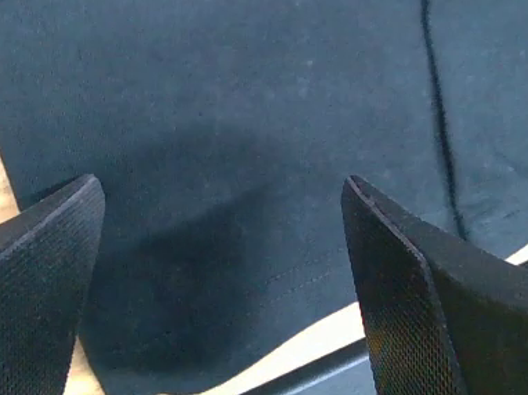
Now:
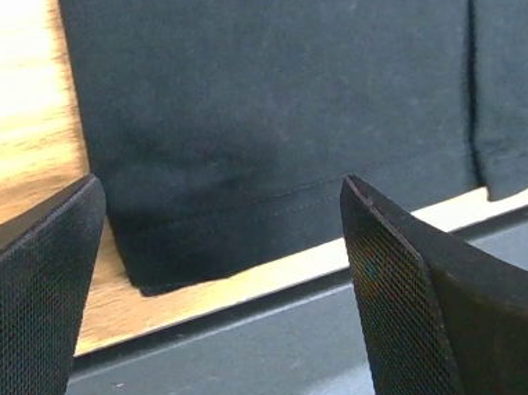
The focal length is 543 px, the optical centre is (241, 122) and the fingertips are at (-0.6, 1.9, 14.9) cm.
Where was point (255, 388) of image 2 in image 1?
out of view
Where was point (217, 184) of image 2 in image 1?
[186, 289]
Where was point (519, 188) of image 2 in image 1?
[510, 251]
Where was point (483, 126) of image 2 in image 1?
[462, 190]
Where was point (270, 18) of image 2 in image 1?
[214, 114]
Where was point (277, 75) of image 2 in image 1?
[230, 169]
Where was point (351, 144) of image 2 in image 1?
[321, 226]
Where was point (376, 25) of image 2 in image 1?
[332, 104]
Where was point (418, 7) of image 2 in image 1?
[375, 78]
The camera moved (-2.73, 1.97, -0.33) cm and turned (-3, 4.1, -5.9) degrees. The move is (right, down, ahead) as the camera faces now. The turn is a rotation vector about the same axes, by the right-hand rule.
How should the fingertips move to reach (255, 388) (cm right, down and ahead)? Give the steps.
Match in image 1: out of view, so can't triangulate
Estimated depth ≈ 19.9 cm
Right of the camera = (x − centre x) × depth ÷ focal length = (255 − 241) × 19.9 ÷ 543 = 0.5 cm
Down from the camera = (y − centre y) × depth ÷ focal length = (388 − 122) × 19.9 ÷ 543 = 9.7 cm
From the fingertips = (right, down, depth) − fingertips = (0.5, 9.7, 19.9) − (-0.6, 1.9, 14.9) = (1.1, 7.8, 5.0) cm
Between the fingers? no
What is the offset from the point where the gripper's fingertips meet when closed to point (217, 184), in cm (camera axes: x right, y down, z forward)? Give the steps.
Match in image 1: (186, 289)
Lens distortion: small
Corrected for the turn = (186, 289) rotated by (3, -4.1, 5.9) degrees = (132, 252)
Shift in x = 132 − 217 = -85 px
Pixels from centre = 132 − 241 = -109 px
Depth = (focal length × move right − pixels from centre × move ahead) ÷ shift = (543 × (-2.73) − (-109) × (-0.33)) ÷ (-85) = (-1482.39 − 35.97) ÷ (-85) = -1518.36 ÷ (-85) = 17.9 cm
Right of the camera = (x − centre x) × depth ÷ focal length = (217 − 241) × 17.9 ÷ 543 = -0.8 cm
Down from the camera = (y − centre y) × depth ÷ focal length = (184 − 122) × 17.9 ÷ 543 = 2.0 cm
From the fingertips = (right, down, depth) − fingertips = (-0.8, 2.0, 17.9) − (-0.6, 1.9, 14.9) = (-0.2, 0.1, 3.0) cm
Between the fingers? no
